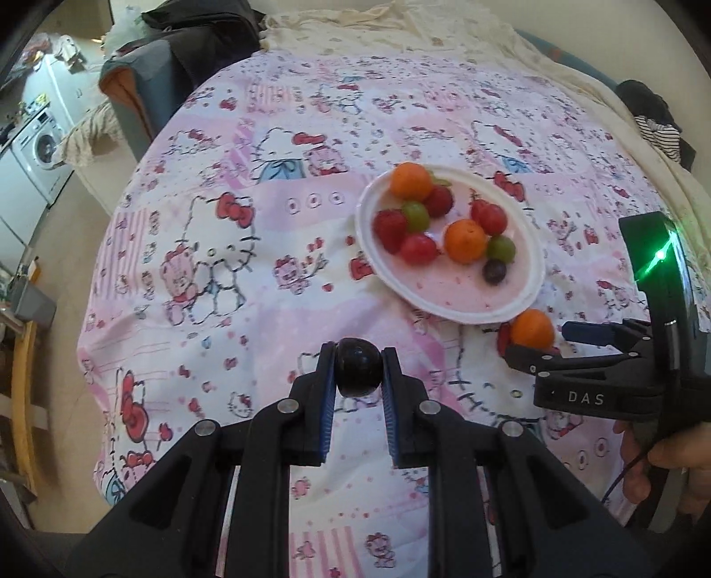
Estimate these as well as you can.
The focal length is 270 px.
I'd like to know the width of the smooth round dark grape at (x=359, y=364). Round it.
2 cm, roughly.
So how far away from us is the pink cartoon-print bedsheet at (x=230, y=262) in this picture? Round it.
It's 23 cm away.
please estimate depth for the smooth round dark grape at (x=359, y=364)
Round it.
Estimated at 10 cm.
